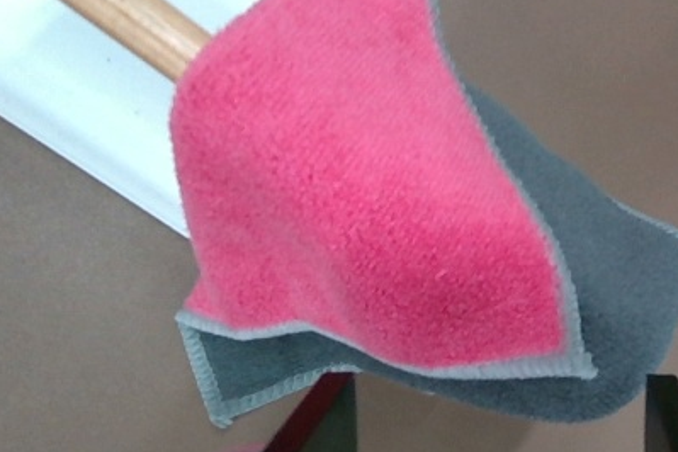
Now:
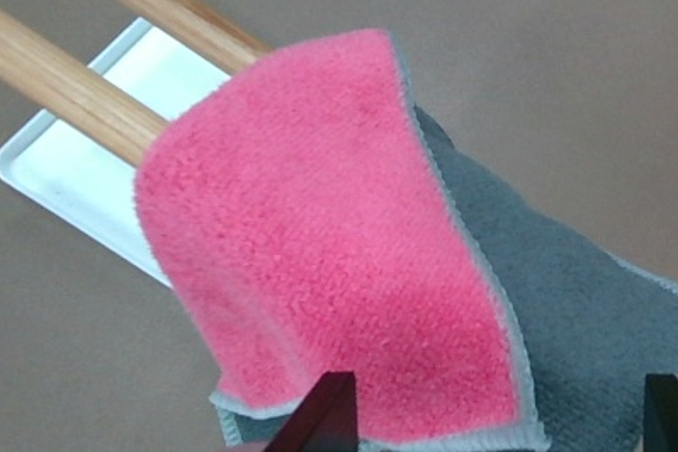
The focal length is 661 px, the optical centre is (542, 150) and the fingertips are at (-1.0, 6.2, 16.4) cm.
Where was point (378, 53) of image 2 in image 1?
out of view
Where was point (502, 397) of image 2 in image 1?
[547, 328]
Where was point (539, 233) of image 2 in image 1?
[560, 174]
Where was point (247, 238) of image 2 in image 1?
[305, 163]
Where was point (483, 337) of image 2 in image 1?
[536, 272]
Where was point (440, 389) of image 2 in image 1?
[490, 320]
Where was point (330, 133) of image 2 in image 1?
[374, 58]
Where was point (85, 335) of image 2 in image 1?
[30, 248]
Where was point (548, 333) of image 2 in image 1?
[582, 271]
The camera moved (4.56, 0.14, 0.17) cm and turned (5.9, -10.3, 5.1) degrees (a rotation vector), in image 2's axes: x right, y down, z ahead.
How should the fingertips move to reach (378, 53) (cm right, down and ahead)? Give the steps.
Match in image 1: out of view, so can't triangulate
Estimated depth ≈ 21.1 cm
Right of the camera = (x − centre x) × depth ÷ focal length = (378 − 542) × 21.1 ÷ 661 = -5.2 cm
Down from the camera = (y − centre y) × depth ÷ focal length = (53 − 150) × 21.1 ÷ 661 = -3.1 cm
From the fingertips = (right, down, depth) − fingertips = (-5.2, -3.1, 21.1) − (-1.0, 6.2, 16.4) = (-4.2, -9.3, 4.7) cm
Between the fingers? no
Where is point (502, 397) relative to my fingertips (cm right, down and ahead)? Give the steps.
Match in image 1: (547, 328)
Lens distortion: small
Corrected for the turn = (547, 328) rotated by (-5.9, 10.3, -5.1) degrees = (690, 401)
Parallax in x = 690 − 502 = 188 px
Pixels from centre = 690 − 542 = 148 px
Depth = (focal length × move right − pixels from centre × move ahead) ÷ parallax = (661 × 4.56 − 148 × 0.17) ÷ 188 = (3014.16 − 25.16) ÷ 188 = 2989 ÷ 188 = 15.9 cm
Right of the camera = (x − centre x) × depth ÷ focal length = (502 − 542) × 15.9 ÷ 661 = -1.0 cm
Down from the camera = (y − centre y) × depth ÷ focal length = (397 − 150) × 15.9 ÷ 661 = 5.9 cm
From the fingertips = (right, down, depth) − fingertips = (-1.0, 5.9, 15.9) − (-1.0, 6.2, 16.4) = (0.0, -0.3, -0.5) cm
Between the fingers? yes
